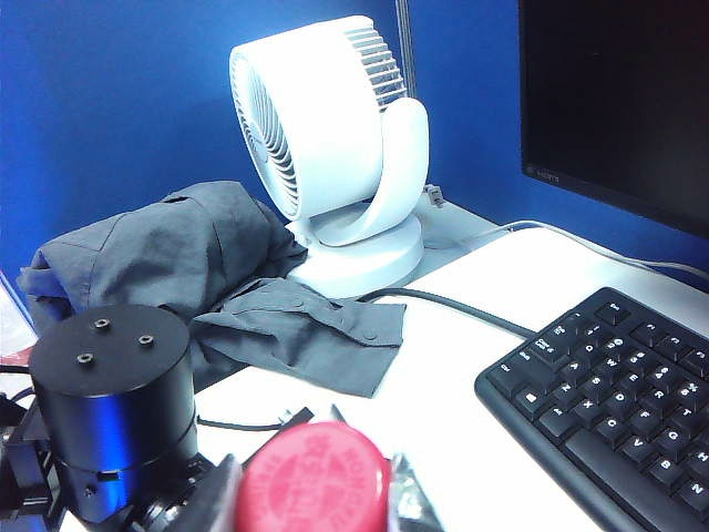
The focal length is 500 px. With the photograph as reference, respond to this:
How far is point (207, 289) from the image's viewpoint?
0.479 metres

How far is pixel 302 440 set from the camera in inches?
3.86

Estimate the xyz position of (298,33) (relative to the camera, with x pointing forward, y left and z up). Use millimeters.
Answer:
(499, 62, 227)

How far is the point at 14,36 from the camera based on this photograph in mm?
497

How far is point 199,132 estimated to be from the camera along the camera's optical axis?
0.630 meters

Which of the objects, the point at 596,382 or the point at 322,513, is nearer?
the point at 322,513

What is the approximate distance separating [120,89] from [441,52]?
0.395 metres

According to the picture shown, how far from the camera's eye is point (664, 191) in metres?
0.313

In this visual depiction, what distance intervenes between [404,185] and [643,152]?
255 millimetres

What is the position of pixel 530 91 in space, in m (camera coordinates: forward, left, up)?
(0.363, -0.121, 0.124)

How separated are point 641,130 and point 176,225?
384mm

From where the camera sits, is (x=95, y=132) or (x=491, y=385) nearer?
(x=491, y=385)

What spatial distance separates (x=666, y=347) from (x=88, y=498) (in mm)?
366

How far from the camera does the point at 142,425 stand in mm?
198

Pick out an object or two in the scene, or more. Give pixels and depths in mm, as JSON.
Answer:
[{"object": "cap", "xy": [312, 480], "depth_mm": 91}]

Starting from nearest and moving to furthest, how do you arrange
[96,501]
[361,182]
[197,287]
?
[96,501], [197,287], [361,182]

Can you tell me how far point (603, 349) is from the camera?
374 mm

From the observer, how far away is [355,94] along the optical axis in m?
0.483
